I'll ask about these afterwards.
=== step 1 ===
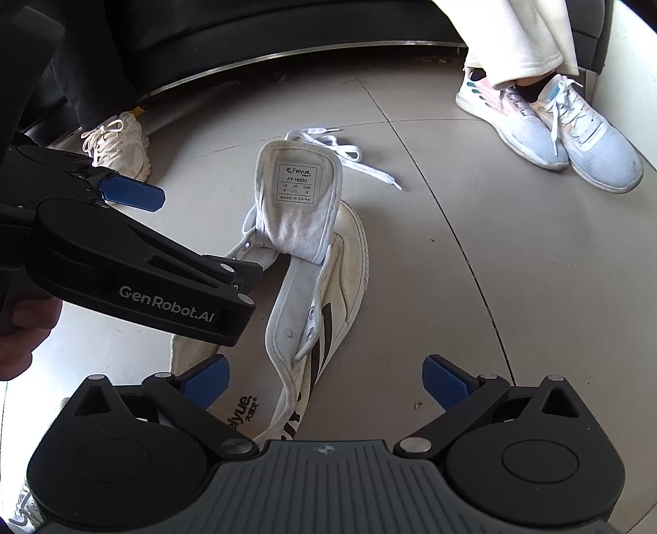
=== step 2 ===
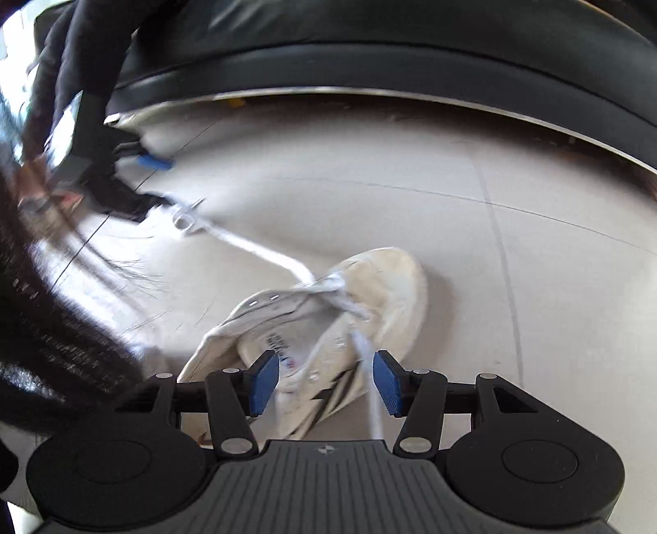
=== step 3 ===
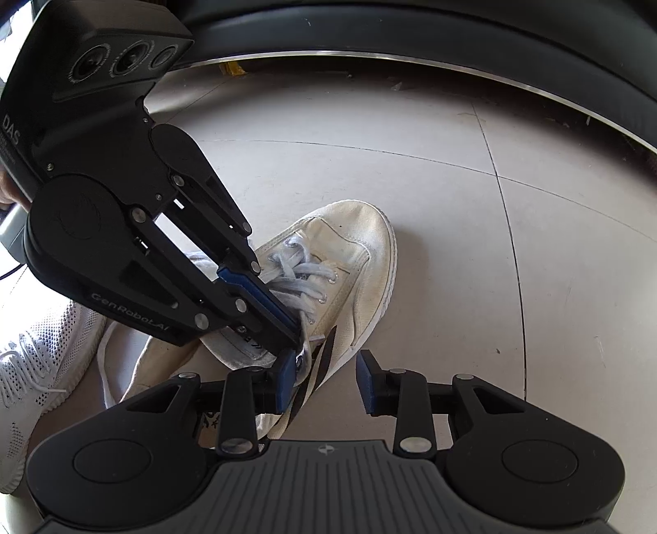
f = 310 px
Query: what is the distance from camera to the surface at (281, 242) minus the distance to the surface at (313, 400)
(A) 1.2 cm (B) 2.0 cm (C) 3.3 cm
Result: (C)
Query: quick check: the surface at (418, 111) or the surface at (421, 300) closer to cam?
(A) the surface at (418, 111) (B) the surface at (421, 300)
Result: (B)
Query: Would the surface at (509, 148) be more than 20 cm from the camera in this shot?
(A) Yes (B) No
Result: (A)
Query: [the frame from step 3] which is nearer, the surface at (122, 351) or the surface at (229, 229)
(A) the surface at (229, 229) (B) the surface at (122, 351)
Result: (A)
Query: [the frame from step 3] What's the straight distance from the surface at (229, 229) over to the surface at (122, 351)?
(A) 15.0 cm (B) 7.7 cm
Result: (A)
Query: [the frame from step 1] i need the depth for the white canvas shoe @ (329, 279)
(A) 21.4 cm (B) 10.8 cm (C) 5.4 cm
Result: (A)
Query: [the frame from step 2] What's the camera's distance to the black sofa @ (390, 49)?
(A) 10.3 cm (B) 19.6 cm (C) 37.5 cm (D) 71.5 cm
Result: (C)
